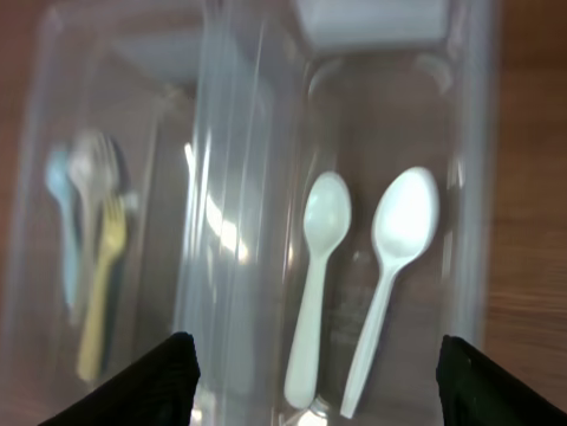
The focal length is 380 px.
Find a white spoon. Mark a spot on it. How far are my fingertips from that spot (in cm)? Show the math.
Where the fingertips would meet: at (315, 352), depth ≈ 9.5 cm
White spoon: at (328, 202), depth ≈ 27.3 cm
Ahead = object depth − fingertip depth = 27.3 − 9.5 = 17.8 cm
Right of the fingertips ≈ 0.9 cm
Down from the fingertips ≈ -4.1 cm
Distance = √(ahead² + right² + down²) = √(17.8² + 0.9² + (-4.1)²) = 18.3 cm
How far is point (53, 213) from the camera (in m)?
0.357
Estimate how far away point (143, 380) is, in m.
0.068
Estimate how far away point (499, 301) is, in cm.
23.9
